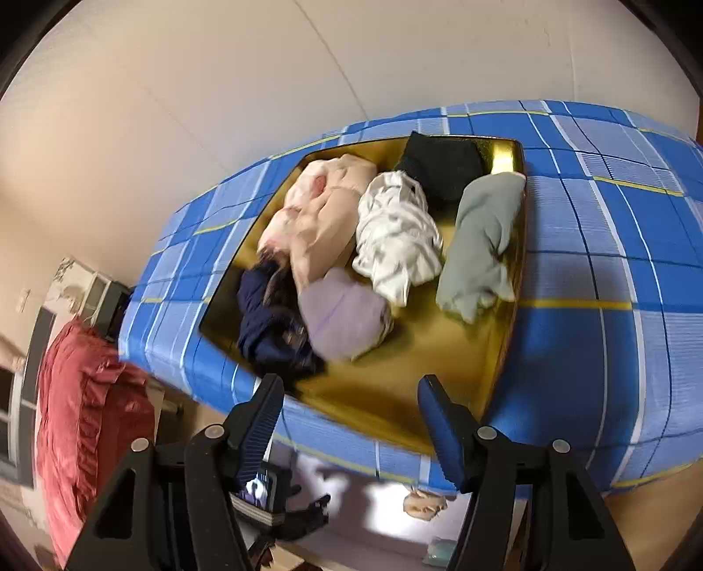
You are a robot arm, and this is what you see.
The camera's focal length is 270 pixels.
how far away is the pink garment at (321, 211) from the camera in this shot
Answer in mm. Number only.
241

Does the gold tray at (396, 374) lie beyond 300 mm of the camera?
No.

Compute the depth of the navy cloth at (268, 325) in camera coordinates. Answer in mm. Number only.
235

